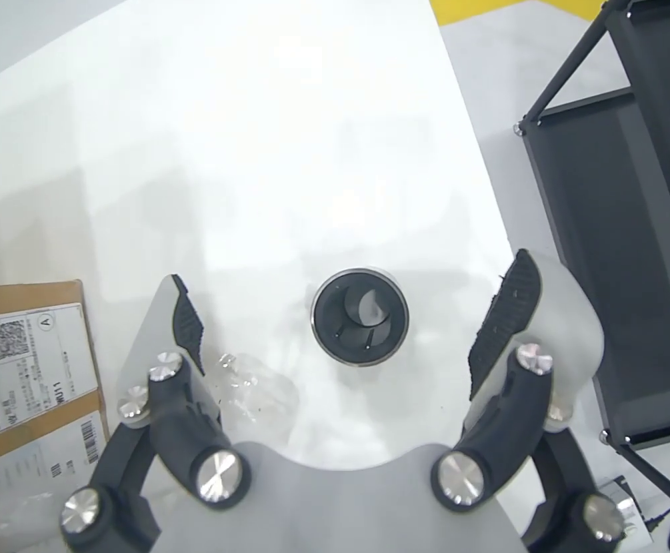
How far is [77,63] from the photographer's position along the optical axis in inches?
10.93

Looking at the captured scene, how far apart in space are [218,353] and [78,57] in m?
0.302

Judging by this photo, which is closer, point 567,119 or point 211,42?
point 211,42

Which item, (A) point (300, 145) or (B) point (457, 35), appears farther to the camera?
(B) point (457, 35)

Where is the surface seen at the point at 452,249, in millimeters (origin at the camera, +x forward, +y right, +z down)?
(218, 81, -19)

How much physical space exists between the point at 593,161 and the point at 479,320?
815 millimetres

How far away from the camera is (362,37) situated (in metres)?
0.224

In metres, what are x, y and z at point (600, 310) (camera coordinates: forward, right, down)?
(0.713, 0.641, 0.086)

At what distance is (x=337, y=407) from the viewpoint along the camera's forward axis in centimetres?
24.1

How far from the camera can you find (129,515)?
0.070 meters

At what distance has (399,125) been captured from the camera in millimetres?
221

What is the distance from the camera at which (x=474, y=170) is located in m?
0.212

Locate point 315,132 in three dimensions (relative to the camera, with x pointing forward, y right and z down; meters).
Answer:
(0.234, -0.016, -0.108)

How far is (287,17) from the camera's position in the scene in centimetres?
23.6

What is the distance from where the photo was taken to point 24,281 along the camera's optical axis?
11.54 inches

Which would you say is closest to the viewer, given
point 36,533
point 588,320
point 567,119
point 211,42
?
point 588,320

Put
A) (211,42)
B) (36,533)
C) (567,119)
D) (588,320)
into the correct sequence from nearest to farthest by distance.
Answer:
(588,320), (36,533), (211,42), (567,119)

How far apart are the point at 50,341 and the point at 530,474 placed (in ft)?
1.208

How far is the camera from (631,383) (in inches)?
27.14

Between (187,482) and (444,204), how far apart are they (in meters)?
0.206

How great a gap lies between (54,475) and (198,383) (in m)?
0.243

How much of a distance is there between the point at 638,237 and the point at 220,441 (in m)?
0.992

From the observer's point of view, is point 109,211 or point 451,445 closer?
point 451,445
